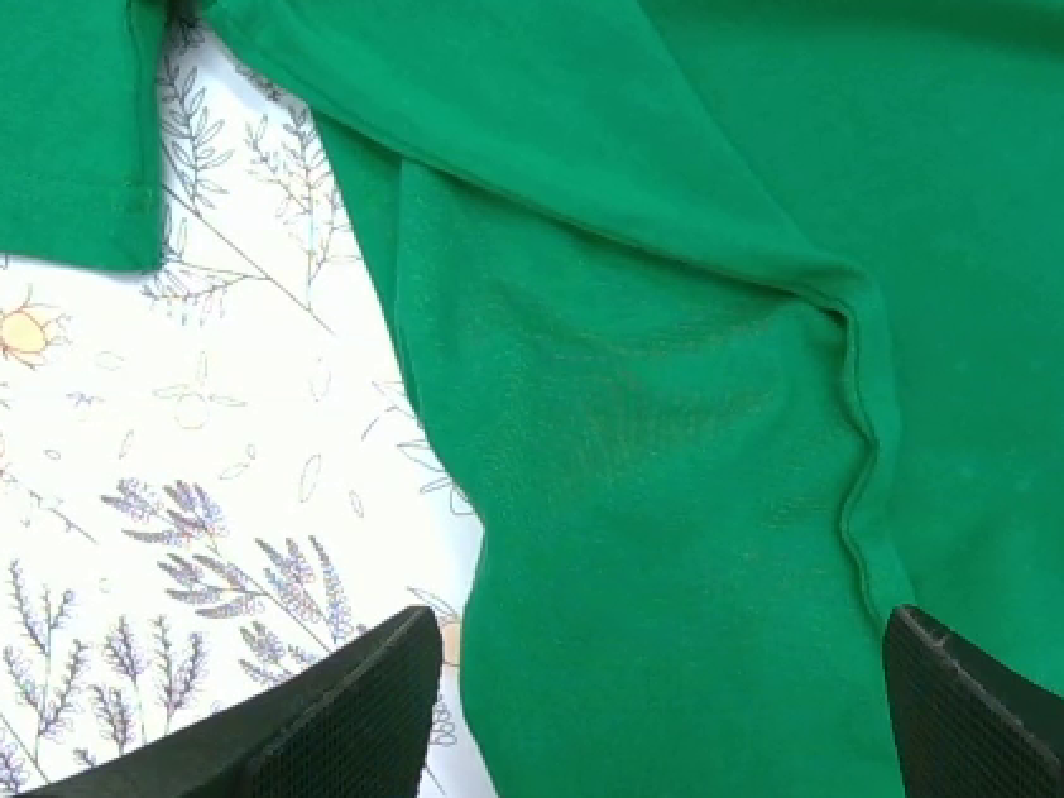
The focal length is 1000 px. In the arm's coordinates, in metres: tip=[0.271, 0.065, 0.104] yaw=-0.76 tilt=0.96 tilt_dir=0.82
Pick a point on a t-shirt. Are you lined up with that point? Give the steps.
T-shirt: pixel (984, 253)
Going straight down, the gripper lands at: (669, 615)
Error right in the image ≈ 0.077 m
Error up in the image ≈ 0.088 m
Image right, in the arm's axes = (cos(yaw), sin(yaw)) = (cos(-0.76), sin(-0.76)) = (0.725, -0.689)
Image up, in the arm's axes = (-sin(yaw), cos(yaw)) = (0.689, 0.725)
Move = error right * image right + error up * image up = 0.077 * (0.725, -0.689) + 0.088 * (0.689, 0.725) = (0.116, 0.011) m
Goal = tip + move = (0.271, 0.065) + (0.116, 0.011) = (0.387, 0.076) m
Distance to move = sqrt(0.116^2 + 0.011^2) = 0.117 m
Lined up (within 0.02 m)? 0.117 >= 0.02, so no
